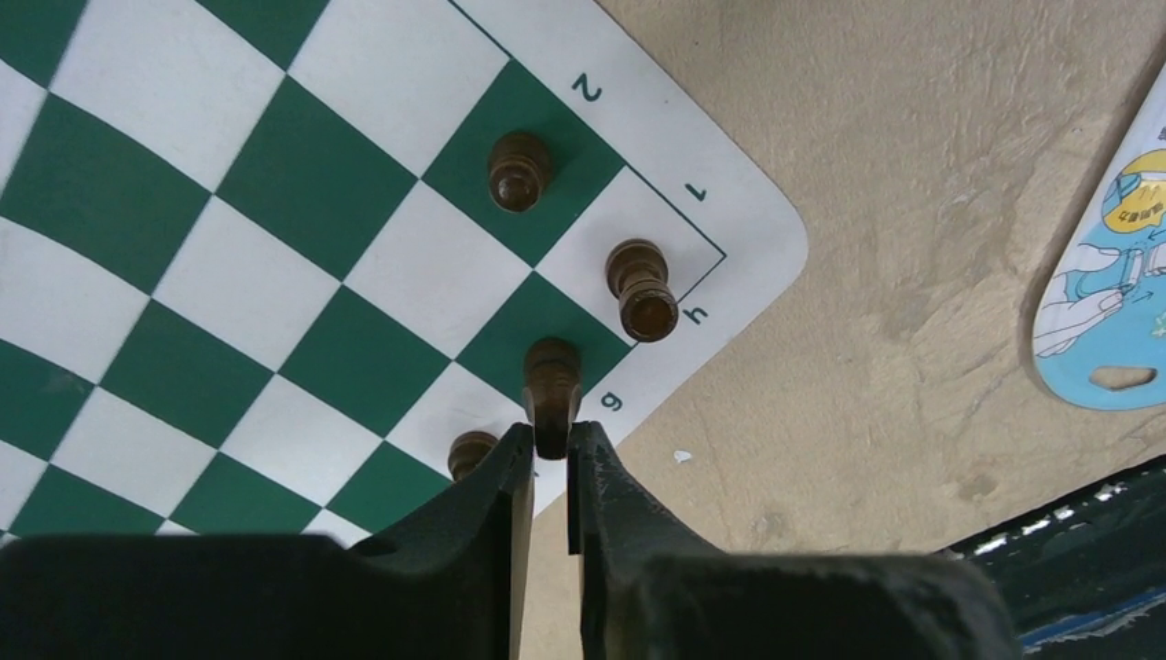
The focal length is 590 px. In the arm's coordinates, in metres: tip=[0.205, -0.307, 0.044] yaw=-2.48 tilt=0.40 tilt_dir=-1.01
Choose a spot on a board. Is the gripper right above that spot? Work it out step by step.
Board: pixel (281, 299)
Where the gripper would land: (560, 435)
Error right in the picture ≈ -0.076 m
Error up in the picture ≈ 0.026 m
Picture right, in the arm's axes = (cos(yaw), sin(yaw)) = (cos(-2.48), sin(-2.48)) = (-0.789, -0.614)
Picture up, in the arm's axes = (-sin(yaw), cos(yaw)) = (0.614, -0.789)
Move = error right × picture right + error up × picture up = -0.076 × (-0.789, -0.614) + 0.026 × (0.614, -0.789) = (0.076, 0.026) m
New position = tip + move = (0.205, -0.307) + (0.076, 0.026) = (0.281, -0.281) m
Length of the move = √(0.076² + 0.026²) = 0.080 m
Lined up (within 0.02 m)? 0.080 ≥ 0.02, so no
